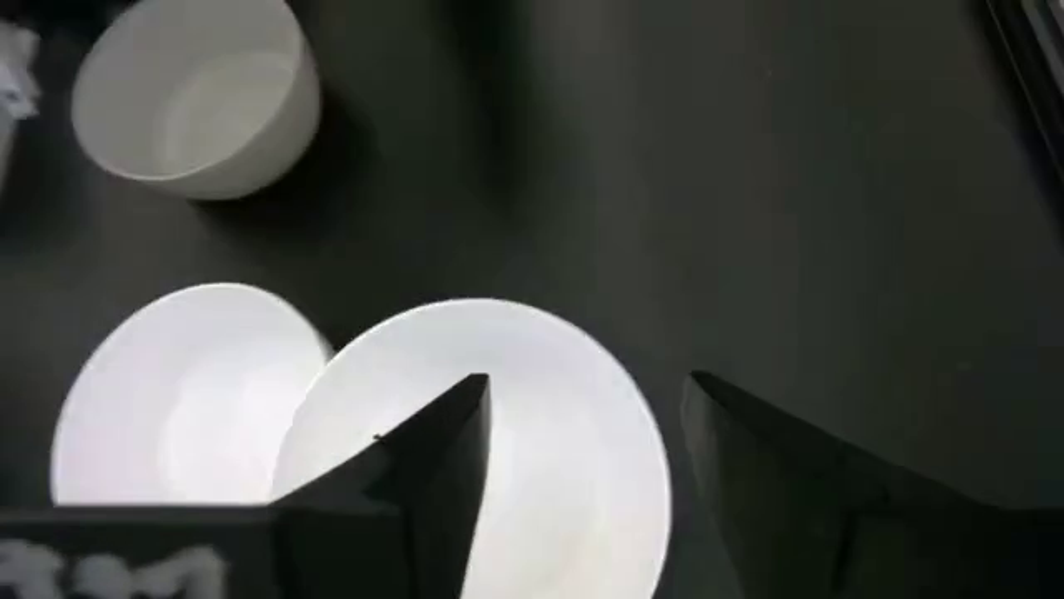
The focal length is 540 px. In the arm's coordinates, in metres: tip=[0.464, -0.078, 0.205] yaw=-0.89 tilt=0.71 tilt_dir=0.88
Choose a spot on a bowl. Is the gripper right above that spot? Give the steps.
Bowl: at (197, 94)
Where the gripper would land: (608, 443)
Error right in the picture ≈ -0.311 m
Error up in the picture ≈ 0.270 m
Picture right, in the arm's axes = (cos(yaw), sin(yaw)) = (cos(-0.89), sin(-0.89)) = (0.629, -0.777)
Picture up, in the arm's axes = (-sin(yaw), cos(yaw)) = (0.777, 0.629)
Move = error right * picture right + error up * picture up = -0.311 * (0.629, -0.777) + 0.270 * (0.777, 0.629) = (0.014, 0.411) m
Goal = tip + move = (0.464, -0.078) + (0.014, 0.411) = (0.478, 0.333) m
Length of the move = sqrt(0.014^2 + 0.411^2) = 0.411 m
Lined up (within 0.02 m)? 0.411 >= 0.02, so no
